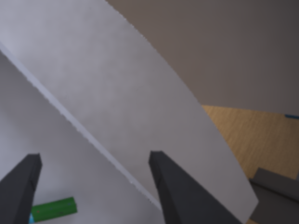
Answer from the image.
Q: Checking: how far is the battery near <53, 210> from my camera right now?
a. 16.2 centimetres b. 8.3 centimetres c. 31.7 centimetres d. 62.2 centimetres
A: a
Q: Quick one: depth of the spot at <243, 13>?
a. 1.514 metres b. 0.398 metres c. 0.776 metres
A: b
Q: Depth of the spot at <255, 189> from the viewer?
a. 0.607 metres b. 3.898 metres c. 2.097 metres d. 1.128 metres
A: c
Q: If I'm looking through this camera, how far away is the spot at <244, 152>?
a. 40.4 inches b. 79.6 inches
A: b
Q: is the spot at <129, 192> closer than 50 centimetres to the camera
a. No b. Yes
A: b
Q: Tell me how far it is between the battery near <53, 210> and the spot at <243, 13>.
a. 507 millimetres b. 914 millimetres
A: a
